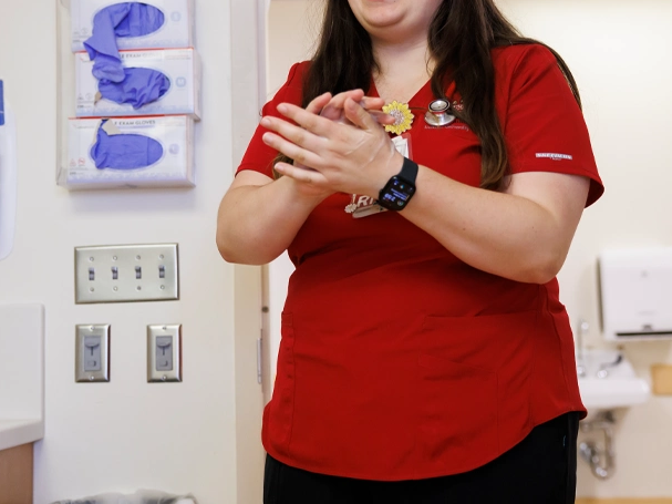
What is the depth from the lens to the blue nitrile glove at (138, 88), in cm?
194.8
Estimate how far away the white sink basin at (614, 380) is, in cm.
423.4
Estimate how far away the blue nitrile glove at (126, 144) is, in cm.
192.9
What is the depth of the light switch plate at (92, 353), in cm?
194.7
